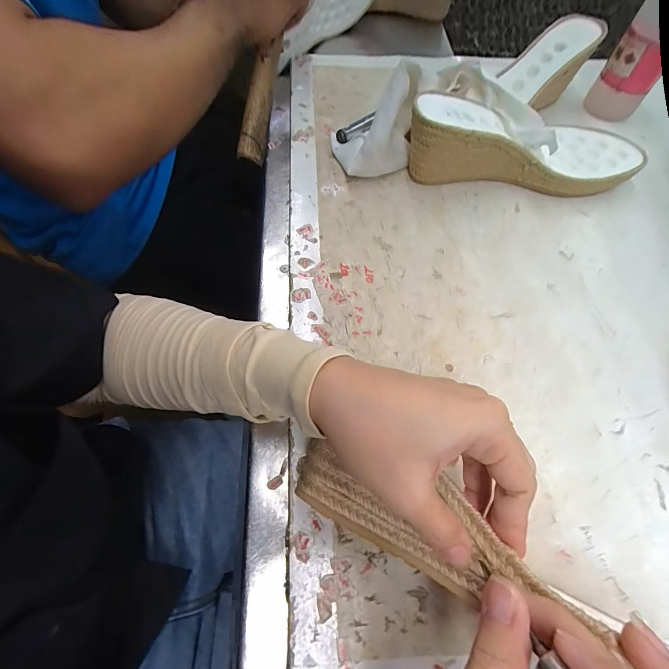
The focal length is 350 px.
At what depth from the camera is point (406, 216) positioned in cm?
34.7

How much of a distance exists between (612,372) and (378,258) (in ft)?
0.69

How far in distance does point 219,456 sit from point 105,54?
0.36 metres

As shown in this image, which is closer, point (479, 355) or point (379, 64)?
point (479, 355)

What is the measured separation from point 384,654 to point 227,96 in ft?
2.21

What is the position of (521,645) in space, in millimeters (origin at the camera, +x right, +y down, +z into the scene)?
(71, 118, 134)

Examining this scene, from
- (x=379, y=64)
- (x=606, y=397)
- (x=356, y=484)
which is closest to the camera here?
(x=356, y=484)

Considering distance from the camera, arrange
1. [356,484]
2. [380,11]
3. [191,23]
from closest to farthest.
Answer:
1. [356,484]
2. [191,23]
3. [380,11]

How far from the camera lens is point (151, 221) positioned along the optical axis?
1.768 feet

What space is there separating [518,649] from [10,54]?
0.38 m

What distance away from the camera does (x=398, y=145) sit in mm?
351

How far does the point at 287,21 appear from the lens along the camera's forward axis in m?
0.37

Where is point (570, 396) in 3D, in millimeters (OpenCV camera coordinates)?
(180, 47, 270)

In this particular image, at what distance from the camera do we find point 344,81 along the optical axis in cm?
44.4

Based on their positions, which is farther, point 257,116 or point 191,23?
point 257,116

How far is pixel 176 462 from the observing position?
387 millimetres

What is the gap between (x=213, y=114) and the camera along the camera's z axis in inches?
23.45

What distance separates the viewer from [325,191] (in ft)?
1.16

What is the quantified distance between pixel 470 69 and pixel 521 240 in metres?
0.18

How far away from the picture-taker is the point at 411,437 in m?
0.15

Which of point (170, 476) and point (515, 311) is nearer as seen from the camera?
point (515, 311)

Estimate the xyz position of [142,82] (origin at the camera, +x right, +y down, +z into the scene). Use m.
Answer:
(-0.129, -0.170, 0.238)
